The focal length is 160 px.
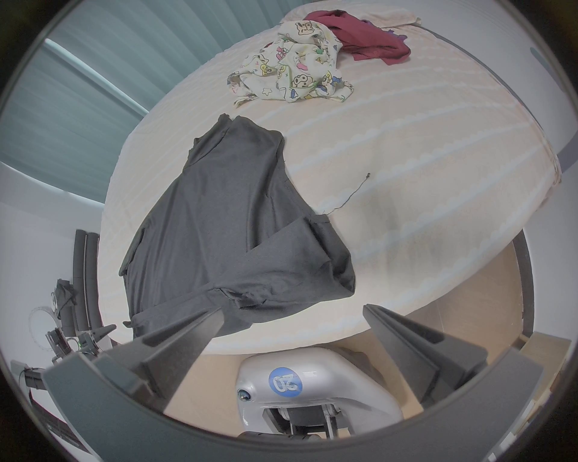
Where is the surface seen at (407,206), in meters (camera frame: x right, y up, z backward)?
(0.157, 0.033, -0.174)

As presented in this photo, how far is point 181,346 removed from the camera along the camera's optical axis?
1.97 inches

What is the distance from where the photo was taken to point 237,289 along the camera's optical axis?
0.206m

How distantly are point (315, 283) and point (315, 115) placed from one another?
0.279 metres

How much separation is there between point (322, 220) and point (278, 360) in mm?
413

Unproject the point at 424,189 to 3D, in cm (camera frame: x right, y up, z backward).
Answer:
(18.8, 5.7, -16.9)

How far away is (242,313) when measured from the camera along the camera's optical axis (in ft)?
0.641

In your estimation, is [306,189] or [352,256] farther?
[306,189]

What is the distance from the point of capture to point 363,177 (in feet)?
0.652

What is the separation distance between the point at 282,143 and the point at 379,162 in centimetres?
15.7

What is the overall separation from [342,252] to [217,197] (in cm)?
22.5

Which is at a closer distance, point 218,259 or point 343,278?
point 343,278

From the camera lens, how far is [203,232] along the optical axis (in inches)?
10.17

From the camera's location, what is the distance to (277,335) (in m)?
0.194

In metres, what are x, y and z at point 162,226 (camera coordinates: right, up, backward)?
(-0.291, 0.010, -0.301)

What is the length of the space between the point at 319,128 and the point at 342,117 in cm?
4.7

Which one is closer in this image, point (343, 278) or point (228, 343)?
point (343, 278)

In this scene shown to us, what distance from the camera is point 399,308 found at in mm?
160

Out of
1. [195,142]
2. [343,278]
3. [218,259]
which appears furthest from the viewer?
[195,142]

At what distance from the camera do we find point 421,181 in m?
0.172

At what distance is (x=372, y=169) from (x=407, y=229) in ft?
0.313

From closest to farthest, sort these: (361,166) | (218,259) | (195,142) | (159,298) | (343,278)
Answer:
1. (343,278)
2. (361,166)
3. (218,259)
4. (159,298)
5. (195,142)

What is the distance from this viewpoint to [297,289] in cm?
17.8
